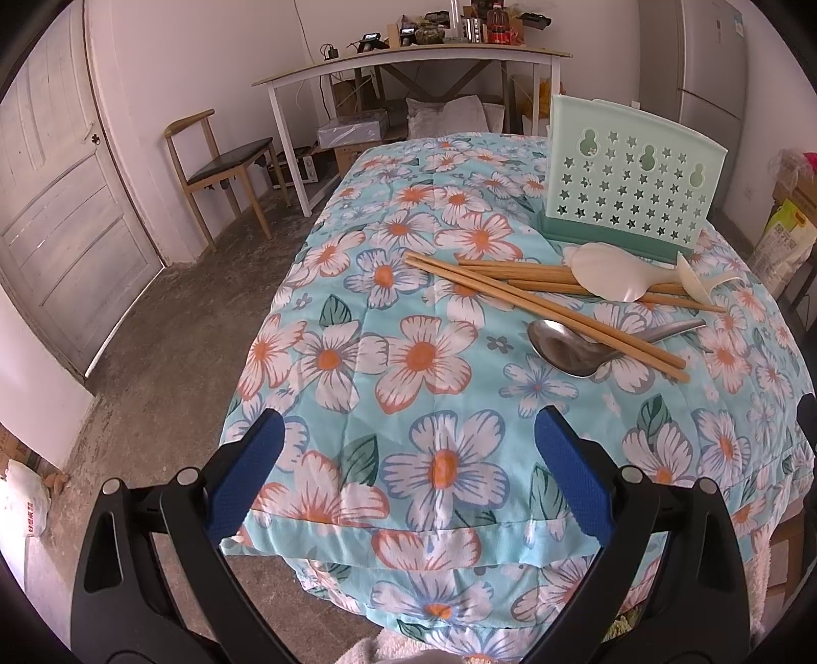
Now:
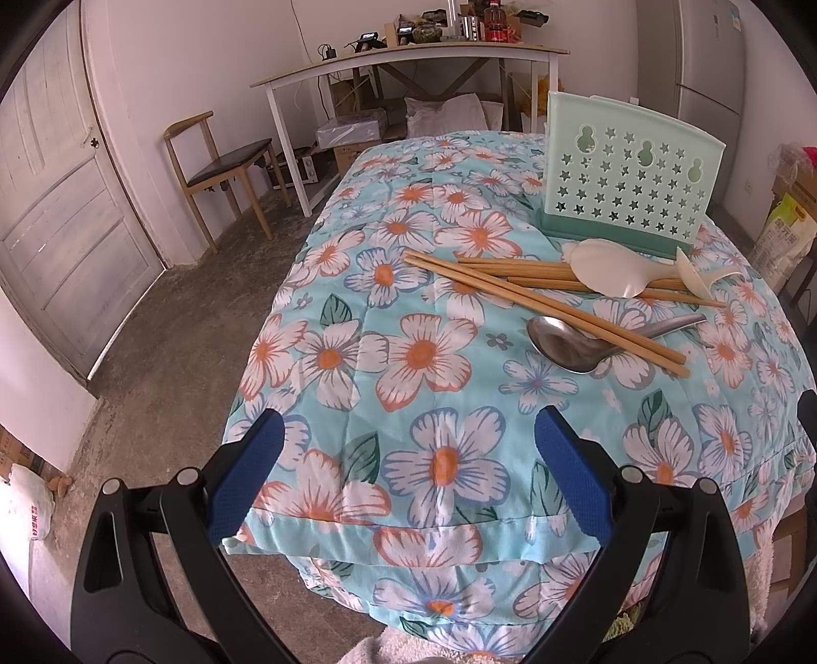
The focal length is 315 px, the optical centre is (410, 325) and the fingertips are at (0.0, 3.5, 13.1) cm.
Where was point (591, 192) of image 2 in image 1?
[592, 196]
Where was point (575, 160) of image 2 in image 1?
[577, 163]
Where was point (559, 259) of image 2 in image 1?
[560, 263]
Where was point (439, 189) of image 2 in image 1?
[441, 190]
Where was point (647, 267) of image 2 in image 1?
[648, 272]
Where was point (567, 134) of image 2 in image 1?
[570, 138]
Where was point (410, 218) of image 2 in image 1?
[411, 220]
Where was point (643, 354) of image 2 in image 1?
[643, 358]
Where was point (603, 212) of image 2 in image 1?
[604, 216]
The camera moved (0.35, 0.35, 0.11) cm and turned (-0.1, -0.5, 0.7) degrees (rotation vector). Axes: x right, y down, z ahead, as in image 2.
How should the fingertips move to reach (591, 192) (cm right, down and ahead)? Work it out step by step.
In image 1: (592, 196)
Lens distortion: too large to triangulate
Depth ≈ 23.6 cm
Right of the camera ≈ 16.6 cm
Down from the camera ≈ -12.2 cm
From the fingertips = (right, down, depth) - fingertips = (16.6, -12.2, 23.6) - (0.0, 3.5, 13.1) = (16.6, -15.7, 10.5) cm
Between the fingers? no
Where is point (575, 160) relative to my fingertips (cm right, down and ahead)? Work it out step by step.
In image 1: (577, 163)
Lens distortion: too large to triangulate
Depth ≈ 21.9 cm
Right of the camera ≈ 14.4 cm
Down from the camera ≈ -14.4 cm
From the fingertips = (right, down, depth) - fingertips = (14.4, -14.4, 21.9) - (0.0, 3.5, 13.1) = (14.4, -17.9, 8.8) cm
Between the fingers? no
